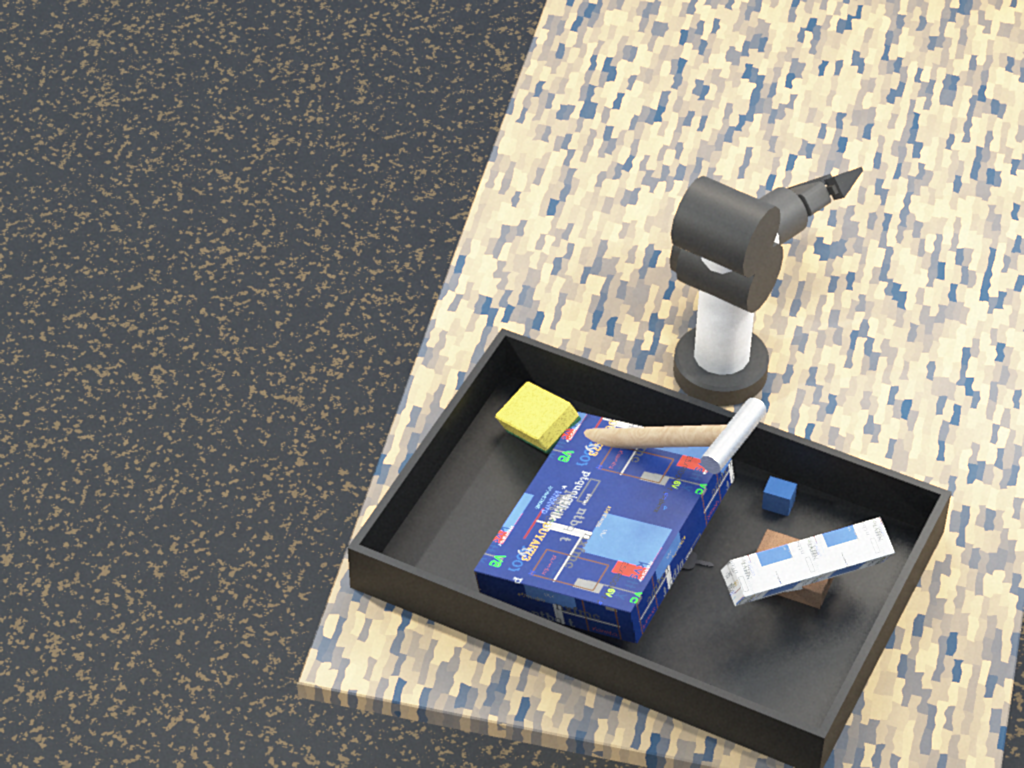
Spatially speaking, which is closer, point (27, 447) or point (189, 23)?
point (27, 447)

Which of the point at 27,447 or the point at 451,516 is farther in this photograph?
the point at 27,447

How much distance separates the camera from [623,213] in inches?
144.24

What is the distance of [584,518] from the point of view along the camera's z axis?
10.511 ft

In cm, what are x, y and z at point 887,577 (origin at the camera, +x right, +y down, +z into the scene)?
(44.7, 23.0, 323.4)

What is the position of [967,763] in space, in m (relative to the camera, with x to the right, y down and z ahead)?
(0.513, 0.427, 3.056)

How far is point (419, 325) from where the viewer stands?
4.716m

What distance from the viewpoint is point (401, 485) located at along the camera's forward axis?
3.239 m

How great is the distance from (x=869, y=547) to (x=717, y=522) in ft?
0.712

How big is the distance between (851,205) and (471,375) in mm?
644

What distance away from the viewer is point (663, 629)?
3.180 meters

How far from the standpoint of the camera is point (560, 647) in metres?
3.106

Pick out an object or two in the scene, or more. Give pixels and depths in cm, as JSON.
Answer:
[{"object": "box", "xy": [807, 561], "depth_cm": 312.6}, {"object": "sponge", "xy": [537, 417], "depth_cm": 332.4}]

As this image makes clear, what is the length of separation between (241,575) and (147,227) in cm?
83.0

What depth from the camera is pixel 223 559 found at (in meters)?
4.359

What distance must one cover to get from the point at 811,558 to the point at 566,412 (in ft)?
1.222

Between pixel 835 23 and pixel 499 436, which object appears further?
pixel 835 23

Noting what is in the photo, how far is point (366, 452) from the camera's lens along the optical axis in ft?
14.815
